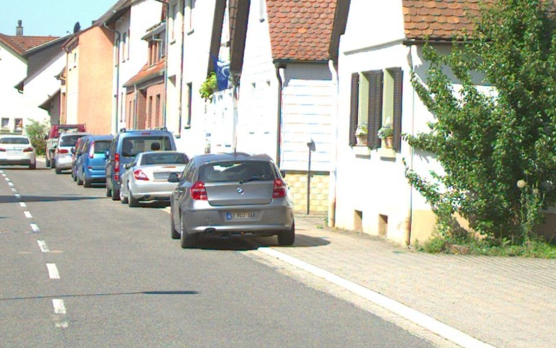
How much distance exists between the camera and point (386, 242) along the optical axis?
31.7 meters

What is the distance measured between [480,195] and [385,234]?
341 centimetres

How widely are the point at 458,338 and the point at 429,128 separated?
14.0 meters

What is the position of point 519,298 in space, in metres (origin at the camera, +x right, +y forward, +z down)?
(2.47, 20.95, 1.27)

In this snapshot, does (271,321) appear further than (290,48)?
No

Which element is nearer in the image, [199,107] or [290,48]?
[290,48]

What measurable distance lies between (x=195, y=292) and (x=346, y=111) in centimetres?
2238

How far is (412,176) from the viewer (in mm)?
32508

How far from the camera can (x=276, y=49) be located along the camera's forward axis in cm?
4857

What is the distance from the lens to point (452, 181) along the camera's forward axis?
1212 inches

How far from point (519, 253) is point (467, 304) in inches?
349

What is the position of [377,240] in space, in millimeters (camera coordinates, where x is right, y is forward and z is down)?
(1577, 32354, 1039)

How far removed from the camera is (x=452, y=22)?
3082cm

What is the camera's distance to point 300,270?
25.7 m

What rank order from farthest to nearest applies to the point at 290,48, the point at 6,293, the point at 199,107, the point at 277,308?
the point at 199,107 > the point at 290,48 > the point at 6,293 > the point at 277,308

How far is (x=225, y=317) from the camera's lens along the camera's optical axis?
1875 centimetres

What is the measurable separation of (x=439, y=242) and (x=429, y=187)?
84cm

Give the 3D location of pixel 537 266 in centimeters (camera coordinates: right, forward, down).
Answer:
(336, 2644, 119)

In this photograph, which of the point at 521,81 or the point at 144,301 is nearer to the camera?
the point at 144,301

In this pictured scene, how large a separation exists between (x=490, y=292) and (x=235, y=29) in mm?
36433

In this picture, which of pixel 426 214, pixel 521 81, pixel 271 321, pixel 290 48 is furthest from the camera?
pixel 290 48

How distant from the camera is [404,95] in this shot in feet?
110

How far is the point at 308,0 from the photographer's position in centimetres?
4508
